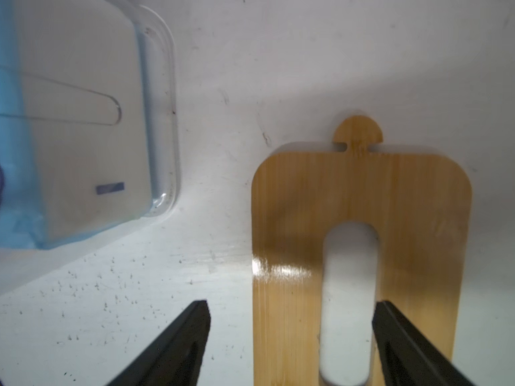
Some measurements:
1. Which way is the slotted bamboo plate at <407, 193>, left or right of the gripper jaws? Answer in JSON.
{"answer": "right"}
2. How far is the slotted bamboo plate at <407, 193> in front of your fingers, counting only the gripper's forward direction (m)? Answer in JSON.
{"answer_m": 0.035}
